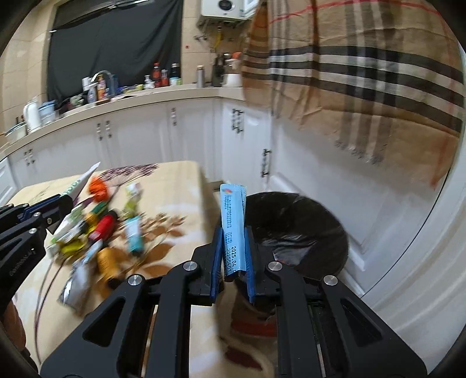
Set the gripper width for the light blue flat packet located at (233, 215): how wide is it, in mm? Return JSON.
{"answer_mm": 14}
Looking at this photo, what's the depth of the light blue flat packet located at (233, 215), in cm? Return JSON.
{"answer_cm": 12.8}
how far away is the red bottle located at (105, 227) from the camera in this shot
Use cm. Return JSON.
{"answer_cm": 20.1}
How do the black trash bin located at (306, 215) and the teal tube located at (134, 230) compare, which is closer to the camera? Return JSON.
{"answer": "teal tube"}
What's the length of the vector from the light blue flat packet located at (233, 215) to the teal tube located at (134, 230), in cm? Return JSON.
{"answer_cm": 15.8}
